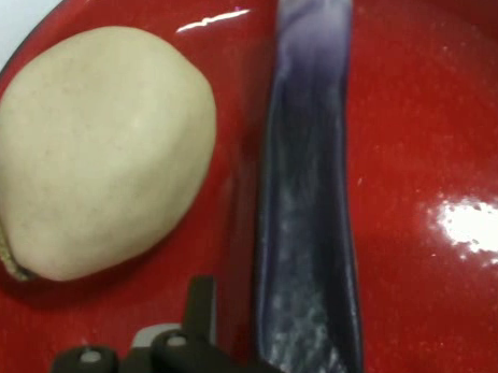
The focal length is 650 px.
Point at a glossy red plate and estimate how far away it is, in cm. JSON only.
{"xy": [463, 114], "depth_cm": 26.3}
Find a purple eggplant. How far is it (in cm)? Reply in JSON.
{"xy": [307, 200], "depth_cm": 22.1}
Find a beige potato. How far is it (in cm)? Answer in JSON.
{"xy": [97, 152], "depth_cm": 20.0}
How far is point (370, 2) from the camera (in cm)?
27.8
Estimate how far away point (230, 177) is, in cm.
26.3
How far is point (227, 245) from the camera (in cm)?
25.1
